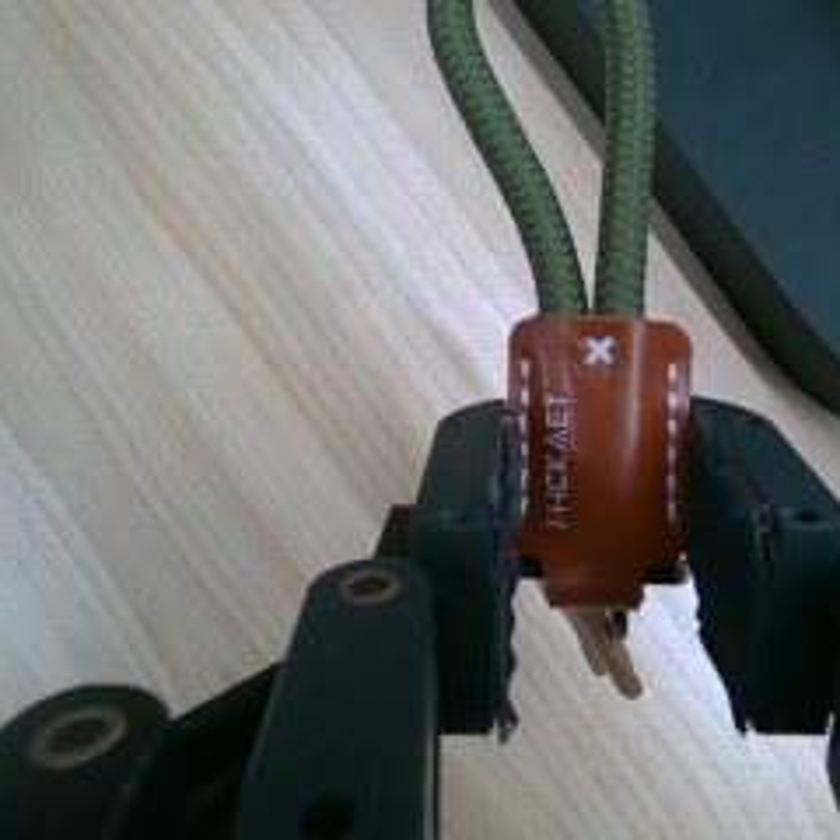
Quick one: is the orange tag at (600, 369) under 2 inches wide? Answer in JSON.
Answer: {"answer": true}
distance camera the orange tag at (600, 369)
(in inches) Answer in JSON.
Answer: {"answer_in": 3.6}
